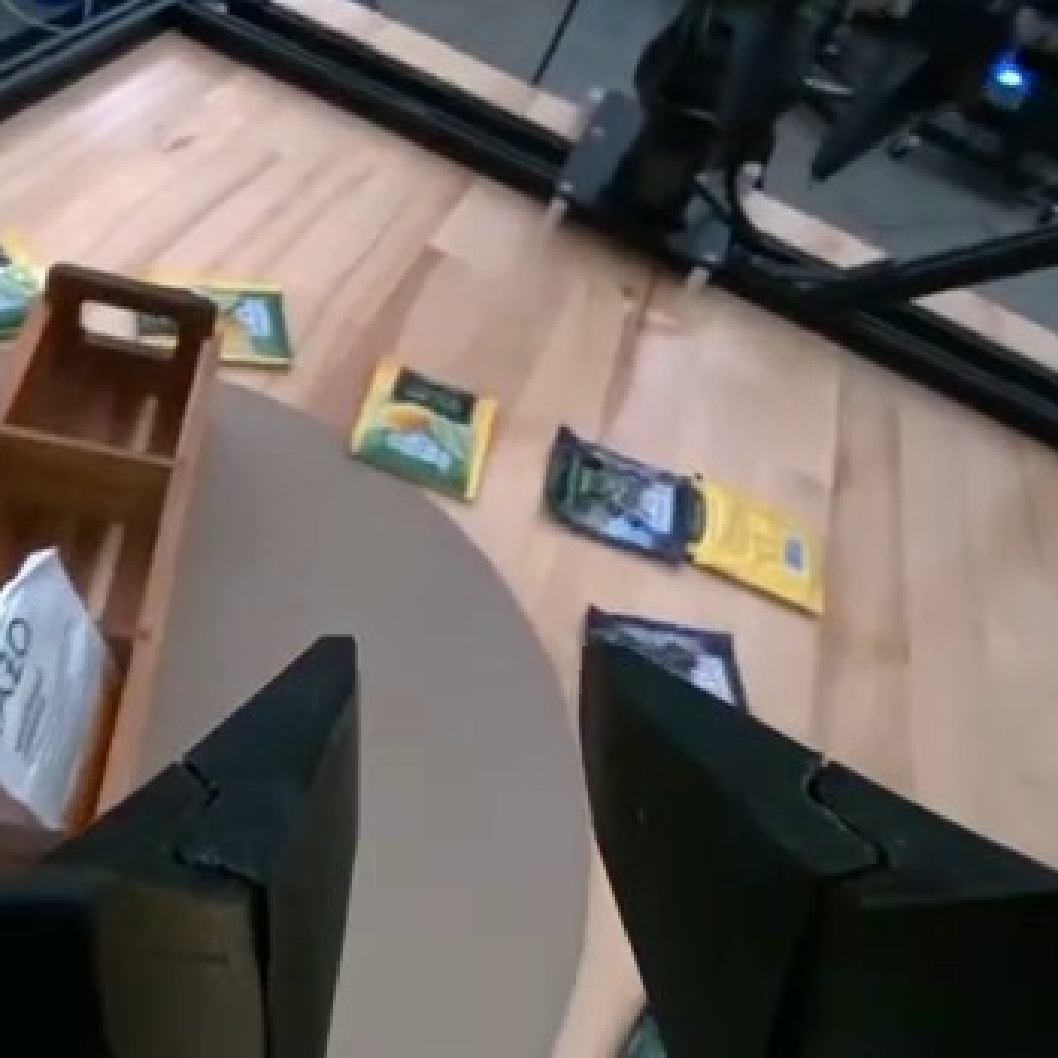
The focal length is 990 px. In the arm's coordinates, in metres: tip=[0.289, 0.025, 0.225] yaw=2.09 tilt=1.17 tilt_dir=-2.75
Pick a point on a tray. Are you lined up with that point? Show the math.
Tray: at (62, 450)
Where the gripper would land, going straight down: below the picture
Error right in the picture ~ -0.082 m
Error up in the picture ~ 0.209 m
Picture right, in the arm's axes = (cos(yaw), sin(yaw)) = (cos(2.09), sin(2.09)) = (-0.496, 0.868)
Picture up, in the arm's axes = (-sin(yaw), cos(yaw)) = (-0.868, -0.496)
Move = error right * picture right + error up * picture up = -0.082 * (-0.496, 0.868) + 0.209 * (-0.868, -0.496) = (-0.141, -0.175) m
Target = tip + move = (0.289, 0.025) + (-0.141, -0.175) = (0.148, -0.150) m
Length of the move = sqrt((-0.141)**2 + (-0.175)**2) = 0.225 m
Lined up (within 0.02 m)? 0.225 >= 0.02, so no
